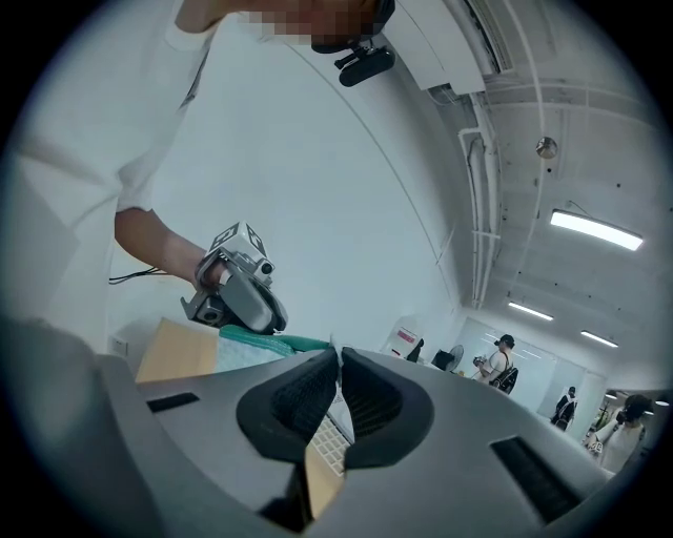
<question>Please tell me the depth of pixel (305, 285) as seen from the camera.
a. 867.6 cm
b. 191.5 cm
c. 407.6 cm
d. 90.0 cm</question>
<answer>d.</answer>
<question>Pixel (330, 200) or pixel (221, 221), which one's closer?
a. pixel (330, 200)
b. pixel (221, 221)</question>
<answer>b.</answer>
<question>What depth does the camera see pixel (355, 385) at?
a. 14.5 cm
b. 24.8 cm
c. 8.4 cm</question>
<answer>c.</answer>
<question>Estimate the camera's range to pixel (342, 339).
a. 85.2 cm
b. 122.8 cm</question>
<answer>b.</answer>
<question>Give me the range from the camera to pixel (352, 304).
a. 16.5 cm
b. 118.3 cm
c. 31.8 cm
d. 61.4 cm</question>
<answer>b.</answer>
